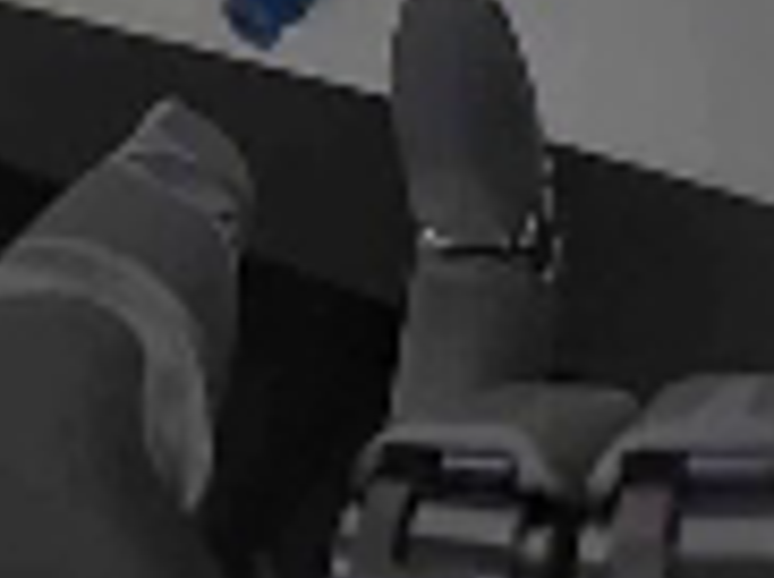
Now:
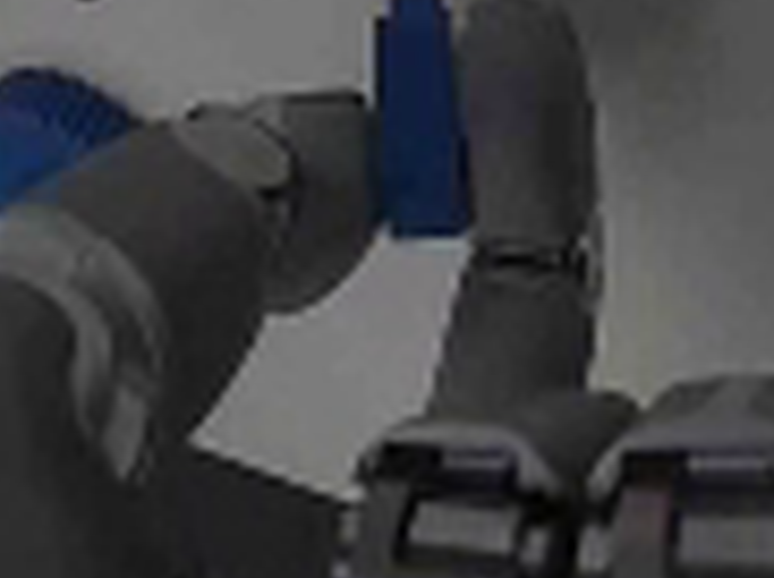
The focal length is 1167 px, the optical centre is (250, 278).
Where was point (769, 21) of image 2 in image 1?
out of view
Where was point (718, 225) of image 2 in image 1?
out of view
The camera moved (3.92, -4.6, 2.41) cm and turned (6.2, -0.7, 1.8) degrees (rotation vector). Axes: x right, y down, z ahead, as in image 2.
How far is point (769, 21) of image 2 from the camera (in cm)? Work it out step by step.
In image 1: out of view, so can't triangulate
Estimated depth ≈ 12.7 cm
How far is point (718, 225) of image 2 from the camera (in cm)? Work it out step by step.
In image 1: out of view, so can't triangulate
Estimated depth ≈ 15.3 cm
